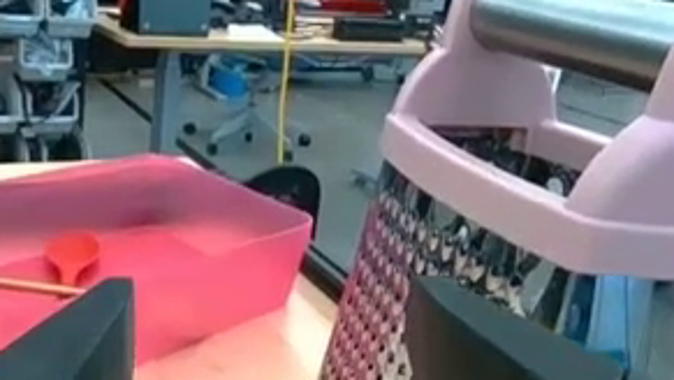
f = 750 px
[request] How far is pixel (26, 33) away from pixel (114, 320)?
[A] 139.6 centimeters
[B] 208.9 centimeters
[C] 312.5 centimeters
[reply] [B] 208.9 centimeters
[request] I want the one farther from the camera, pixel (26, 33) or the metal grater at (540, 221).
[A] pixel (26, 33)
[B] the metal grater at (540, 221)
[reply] [A] pixel (26, 33)
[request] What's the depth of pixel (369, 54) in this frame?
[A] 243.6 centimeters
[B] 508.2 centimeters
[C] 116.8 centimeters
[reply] [A] 243.6 centimeters
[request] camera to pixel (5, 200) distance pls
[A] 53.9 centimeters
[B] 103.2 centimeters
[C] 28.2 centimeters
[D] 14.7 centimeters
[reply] [A] 53.9 centimeters
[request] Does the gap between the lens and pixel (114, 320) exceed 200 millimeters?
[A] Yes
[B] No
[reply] [B] No
